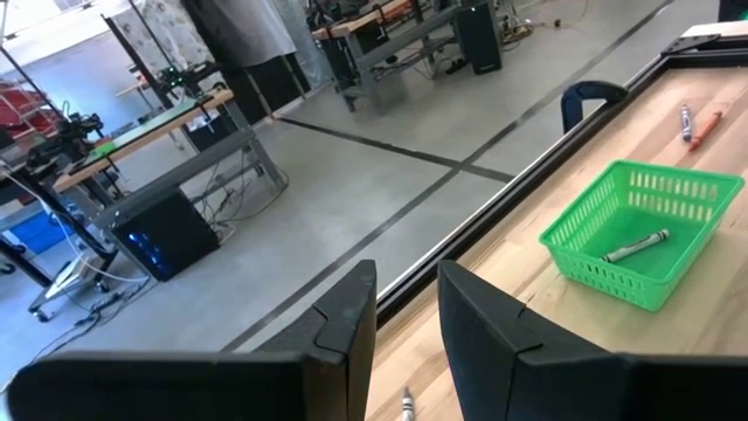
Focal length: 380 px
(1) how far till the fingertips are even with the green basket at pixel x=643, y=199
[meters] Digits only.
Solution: 0.30
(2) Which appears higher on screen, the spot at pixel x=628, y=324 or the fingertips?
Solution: the fingertips
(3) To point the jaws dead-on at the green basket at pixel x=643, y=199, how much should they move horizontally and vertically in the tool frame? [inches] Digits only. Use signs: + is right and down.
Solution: [+11, +3]
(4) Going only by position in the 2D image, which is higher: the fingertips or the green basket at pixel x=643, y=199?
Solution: the green basket at pixel x=643, y=199
